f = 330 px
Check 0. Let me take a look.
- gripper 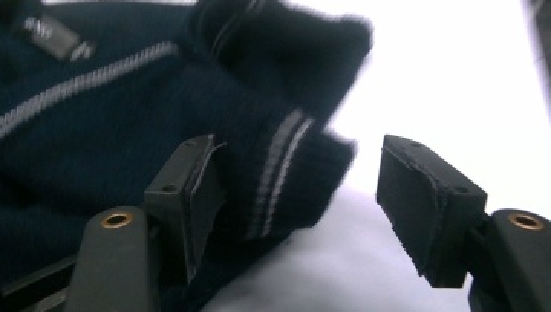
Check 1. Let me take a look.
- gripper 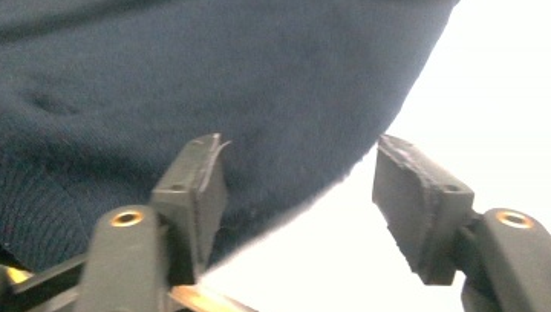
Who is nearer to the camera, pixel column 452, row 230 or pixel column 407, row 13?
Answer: pixel column 452, row 230
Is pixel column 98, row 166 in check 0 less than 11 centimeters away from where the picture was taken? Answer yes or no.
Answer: no
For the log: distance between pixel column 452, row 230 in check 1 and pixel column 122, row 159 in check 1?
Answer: 14.2 centimeters
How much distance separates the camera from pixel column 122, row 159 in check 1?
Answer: 16.0 centimeters
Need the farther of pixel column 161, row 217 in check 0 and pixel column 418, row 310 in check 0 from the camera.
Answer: pixel column 418, row 310 in check 0
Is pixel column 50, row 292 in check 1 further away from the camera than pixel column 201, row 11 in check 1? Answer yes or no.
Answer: no
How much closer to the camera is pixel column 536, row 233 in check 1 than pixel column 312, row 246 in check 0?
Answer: 7.3 centimeters
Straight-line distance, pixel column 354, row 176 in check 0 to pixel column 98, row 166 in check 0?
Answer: 13.0 centimeters
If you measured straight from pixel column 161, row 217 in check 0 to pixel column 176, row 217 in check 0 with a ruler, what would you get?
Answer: 0.4 centimeters
